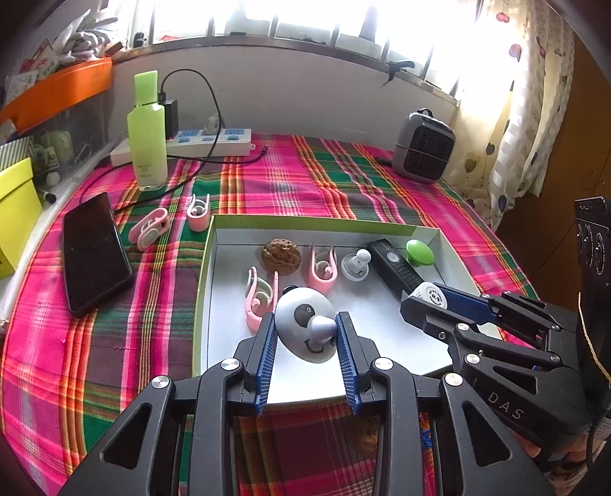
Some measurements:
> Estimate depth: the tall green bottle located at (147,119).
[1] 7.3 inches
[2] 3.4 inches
[1] 7.3 inches
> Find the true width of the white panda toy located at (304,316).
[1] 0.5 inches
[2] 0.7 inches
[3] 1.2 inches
[3] 1.2 inches
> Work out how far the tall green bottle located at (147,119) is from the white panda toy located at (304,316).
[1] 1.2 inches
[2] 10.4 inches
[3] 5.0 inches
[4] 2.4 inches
[2] 10.4 inches
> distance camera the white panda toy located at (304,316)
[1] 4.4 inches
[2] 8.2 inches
[1] 4.4 inches
